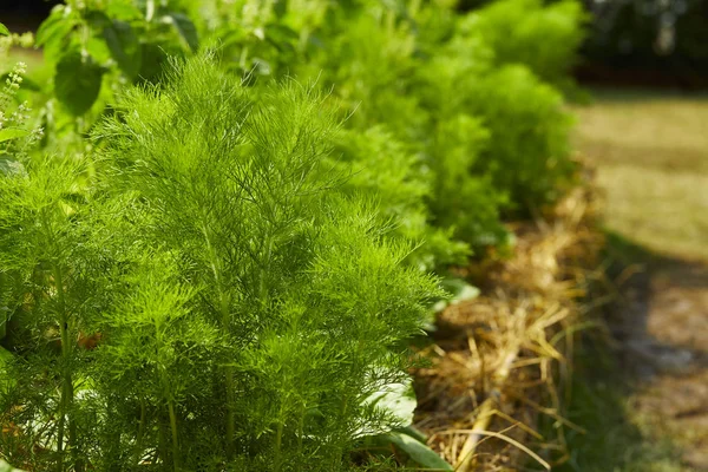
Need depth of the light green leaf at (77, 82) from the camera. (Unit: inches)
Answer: roughly 67.8 in
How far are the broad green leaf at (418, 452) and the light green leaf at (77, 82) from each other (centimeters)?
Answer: roughly 65.2 cm
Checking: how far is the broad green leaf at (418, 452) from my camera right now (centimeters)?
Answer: roughly 153.2 cm
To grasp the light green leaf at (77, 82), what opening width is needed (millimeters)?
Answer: roughly 60 mm
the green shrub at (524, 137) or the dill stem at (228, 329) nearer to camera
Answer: the dill stem
